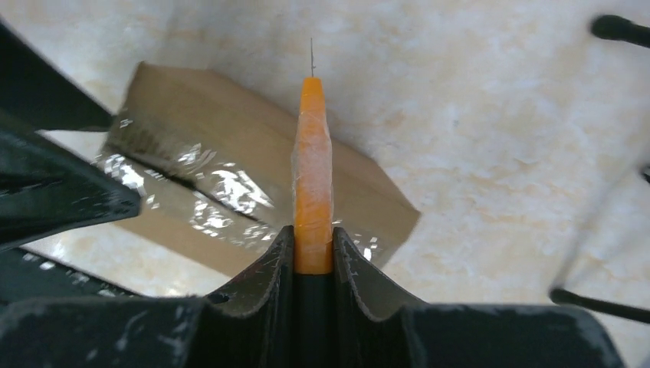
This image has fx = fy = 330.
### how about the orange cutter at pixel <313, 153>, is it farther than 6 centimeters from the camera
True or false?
true

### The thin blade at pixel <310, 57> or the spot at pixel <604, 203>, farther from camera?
spot at pixel <604, 203>

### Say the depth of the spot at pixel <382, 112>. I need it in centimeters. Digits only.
30.1

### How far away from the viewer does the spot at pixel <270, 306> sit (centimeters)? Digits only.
6.7

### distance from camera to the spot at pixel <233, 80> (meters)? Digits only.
0.286

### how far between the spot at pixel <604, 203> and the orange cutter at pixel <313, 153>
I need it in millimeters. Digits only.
355

